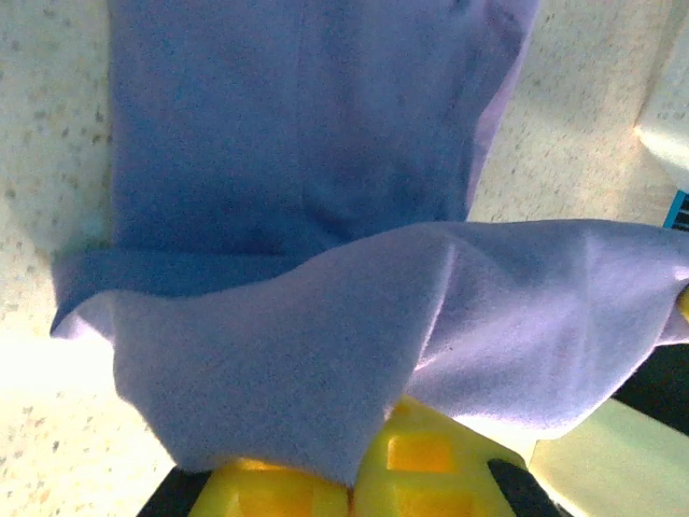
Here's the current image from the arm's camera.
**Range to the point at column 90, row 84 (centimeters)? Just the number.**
14.0

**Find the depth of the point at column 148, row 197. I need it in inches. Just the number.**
6.3

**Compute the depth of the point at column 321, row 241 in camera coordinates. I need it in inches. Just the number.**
8.1

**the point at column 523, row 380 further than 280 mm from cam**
No.

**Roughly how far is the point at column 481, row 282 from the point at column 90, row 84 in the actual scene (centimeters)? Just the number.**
14.0

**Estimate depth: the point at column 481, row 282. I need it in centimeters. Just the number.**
10.3

